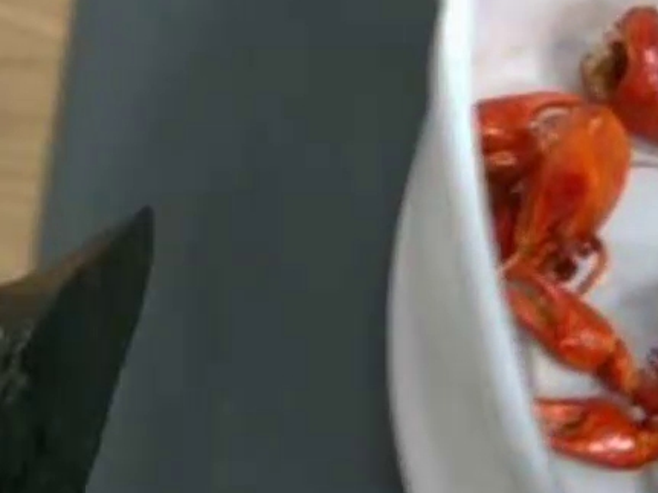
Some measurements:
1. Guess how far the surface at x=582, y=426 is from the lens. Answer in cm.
About 19.6 centimeters.
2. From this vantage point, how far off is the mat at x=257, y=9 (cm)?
About 23.5 centimeters.
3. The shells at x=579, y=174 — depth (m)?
About 0.199 meters.
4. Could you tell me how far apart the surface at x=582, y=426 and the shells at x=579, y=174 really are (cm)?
About 5.1 centimeters.
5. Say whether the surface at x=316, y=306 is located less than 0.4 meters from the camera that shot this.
Yep.
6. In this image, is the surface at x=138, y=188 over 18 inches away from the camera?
Nope.
